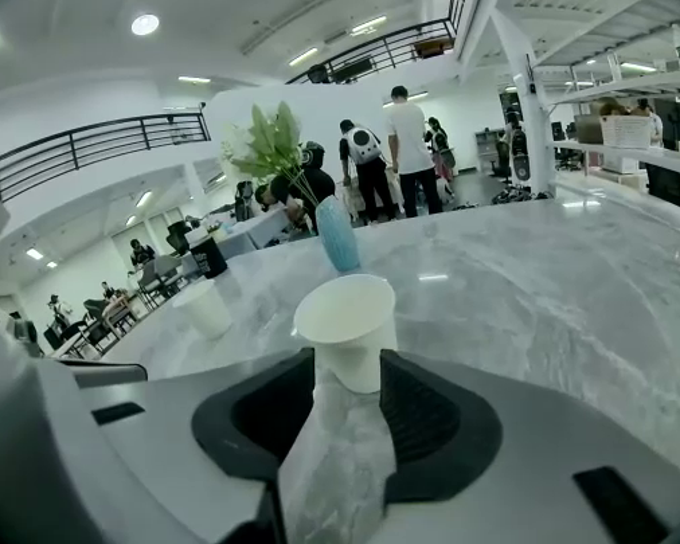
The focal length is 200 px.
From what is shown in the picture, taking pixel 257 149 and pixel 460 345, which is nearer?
pixel 460 345

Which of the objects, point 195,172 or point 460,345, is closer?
point 460,345

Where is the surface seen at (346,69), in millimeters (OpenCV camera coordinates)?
(120, -4614, 3346)

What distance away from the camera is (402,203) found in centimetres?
285.4

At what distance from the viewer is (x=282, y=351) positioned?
0.223 m

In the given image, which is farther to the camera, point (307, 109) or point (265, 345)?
point (307, 109)

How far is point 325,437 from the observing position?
0.128 m

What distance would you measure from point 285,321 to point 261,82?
22.329ft

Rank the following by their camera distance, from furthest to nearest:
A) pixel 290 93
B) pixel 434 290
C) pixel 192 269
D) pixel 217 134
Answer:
pixel 217 134, pixel 290 93, pixel 192 269, pixel 434 290

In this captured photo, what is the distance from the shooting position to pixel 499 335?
0.146 m

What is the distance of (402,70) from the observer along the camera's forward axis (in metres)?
2.946

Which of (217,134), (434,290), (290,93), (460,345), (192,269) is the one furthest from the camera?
(217,134)

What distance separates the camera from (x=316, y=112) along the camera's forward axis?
2861mm

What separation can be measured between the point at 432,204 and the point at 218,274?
1.998 m

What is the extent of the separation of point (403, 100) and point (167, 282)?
3.750 meters

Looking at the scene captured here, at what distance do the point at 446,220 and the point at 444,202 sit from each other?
2.777 metres

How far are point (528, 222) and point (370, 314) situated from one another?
1.171 ft

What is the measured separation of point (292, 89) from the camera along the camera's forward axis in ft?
9.004

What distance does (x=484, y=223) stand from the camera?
0.323m

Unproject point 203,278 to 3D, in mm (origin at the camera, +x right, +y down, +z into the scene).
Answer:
(-450, 29, 602)

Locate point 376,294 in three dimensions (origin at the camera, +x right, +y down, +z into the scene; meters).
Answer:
(0.025, 0.016, 0.138)

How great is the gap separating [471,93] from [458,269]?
5626 millimetres

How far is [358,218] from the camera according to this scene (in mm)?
3395
